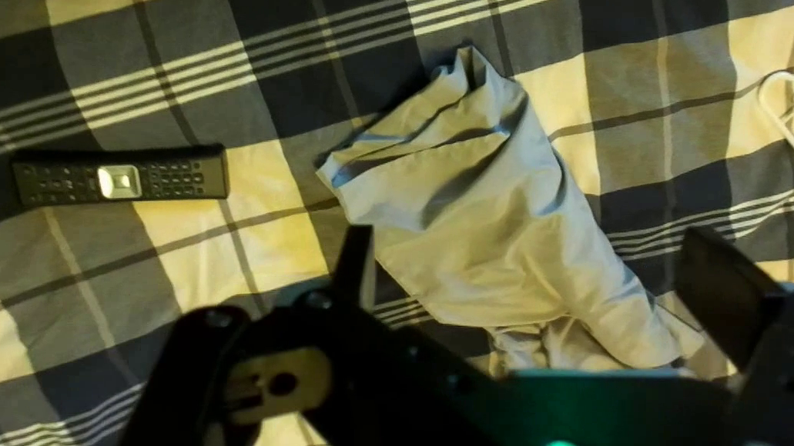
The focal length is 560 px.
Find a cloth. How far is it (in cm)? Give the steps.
Pixel: (451, 175)
Opposite edges: (422, 306), (583, 196)
Apparent size = sqrt((583 - 422)^2 + (306 - 196)^2) = 195 px
Physical size ≈ 19.8 cm
Depth = focal length * physical size / apparent size = 560 * 19.8 / 195 = 56.9 cm
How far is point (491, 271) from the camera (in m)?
0.576
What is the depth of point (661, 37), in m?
0.553
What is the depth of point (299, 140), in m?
0.553
